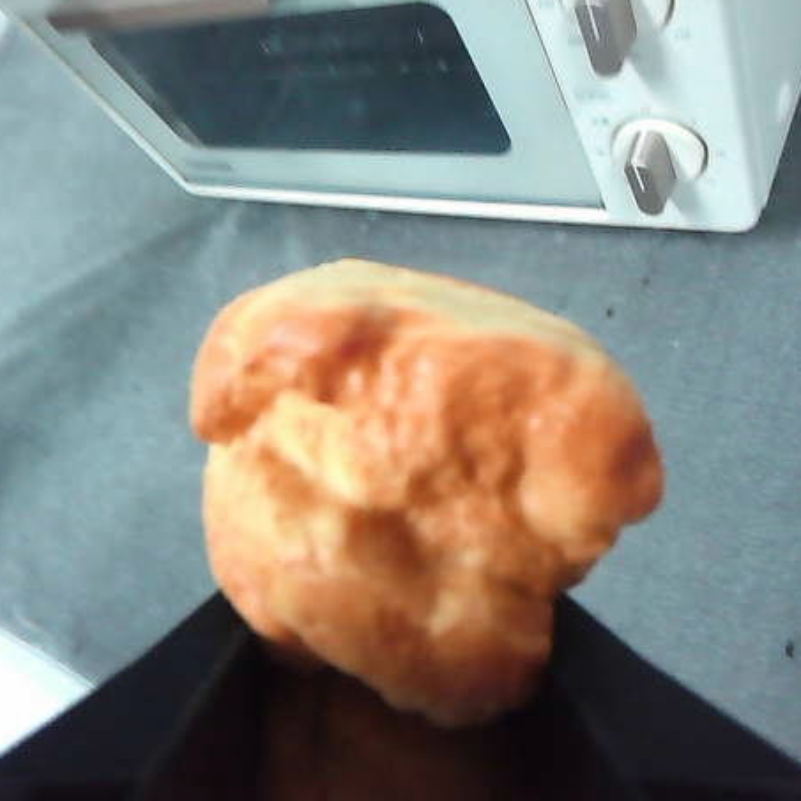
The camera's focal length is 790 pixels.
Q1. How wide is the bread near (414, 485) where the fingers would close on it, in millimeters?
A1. around 47 millimeters

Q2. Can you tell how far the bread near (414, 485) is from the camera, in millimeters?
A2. around 77 millimeters

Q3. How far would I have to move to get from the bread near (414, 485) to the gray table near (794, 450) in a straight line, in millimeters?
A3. around 289 millimeters

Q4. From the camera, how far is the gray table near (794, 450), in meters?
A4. around 0.318 meters

